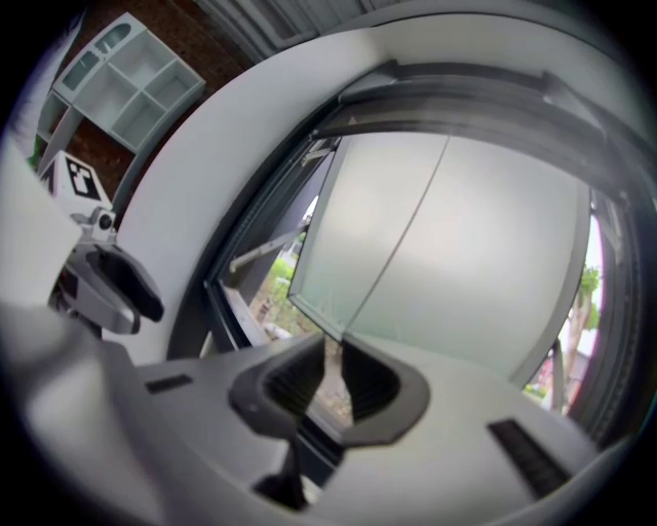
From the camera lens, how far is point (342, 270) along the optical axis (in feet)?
1.72

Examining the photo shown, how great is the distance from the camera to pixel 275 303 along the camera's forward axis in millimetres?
2086

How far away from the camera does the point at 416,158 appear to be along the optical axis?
1.277 ft

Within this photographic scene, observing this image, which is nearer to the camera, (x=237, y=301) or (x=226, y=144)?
(x=226, y=144)

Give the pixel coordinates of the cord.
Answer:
(411, 220)

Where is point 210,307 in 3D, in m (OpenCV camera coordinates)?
(-0.302, 0.125, 0.318)

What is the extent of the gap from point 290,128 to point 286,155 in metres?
0.12

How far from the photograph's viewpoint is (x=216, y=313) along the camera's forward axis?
0.964 feet

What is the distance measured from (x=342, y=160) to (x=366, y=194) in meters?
0.19

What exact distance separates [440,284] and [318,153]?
21.92 inches

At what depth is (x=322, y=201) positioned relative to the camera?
55.8cm

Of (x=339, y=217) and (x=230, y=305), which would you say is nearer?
(x=230, y=305)

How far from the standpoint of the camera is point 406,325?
383 mm

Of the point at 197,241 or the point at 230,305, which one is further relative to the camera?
the point at 197,241

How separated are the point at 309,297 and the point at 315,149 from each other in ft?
1.79

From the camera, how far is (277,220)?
1.668ft

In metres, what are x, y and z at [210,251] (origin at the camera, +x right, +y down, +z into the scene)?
(-0.352, -0.019, 0.383)

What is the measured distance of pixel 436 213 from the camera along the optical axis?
35.8cm
